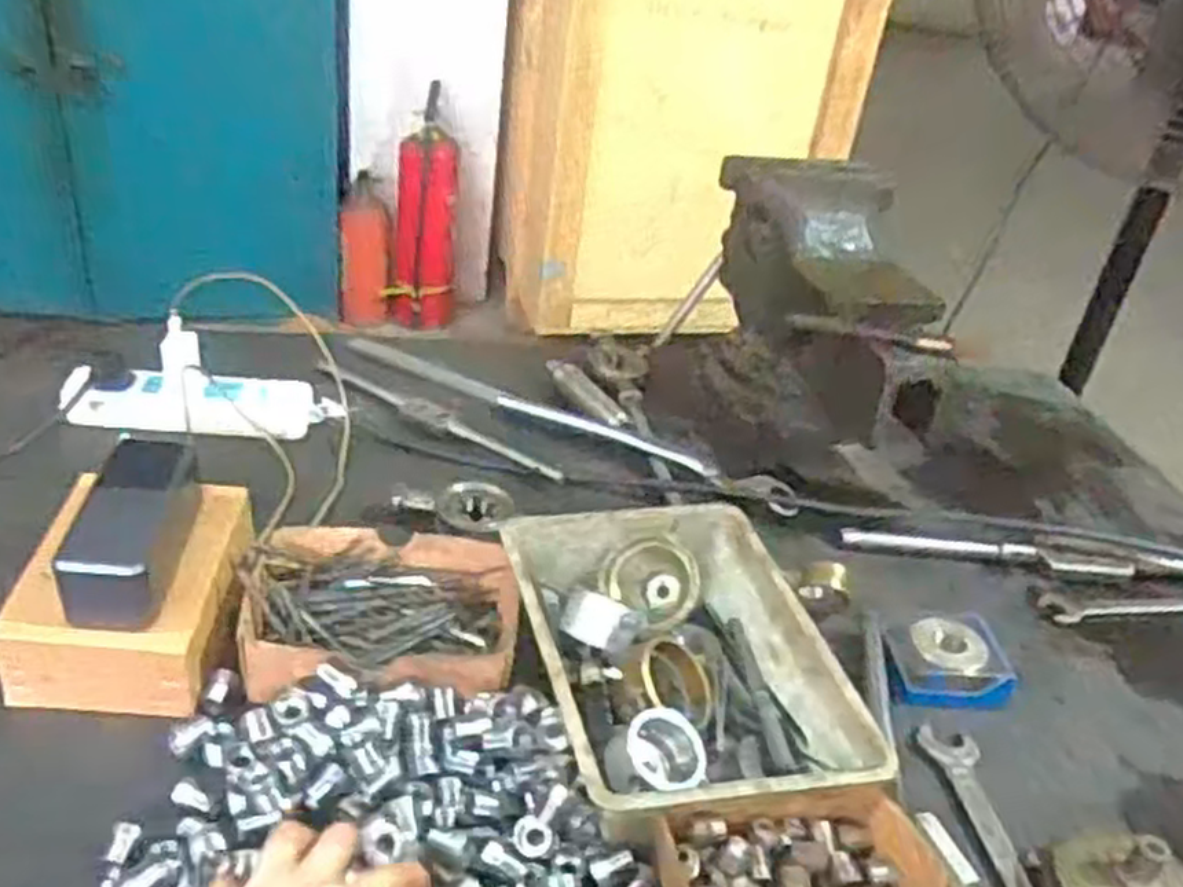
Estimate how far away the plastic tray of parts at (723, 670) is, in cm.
66.1
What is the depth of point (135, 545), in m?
0.64
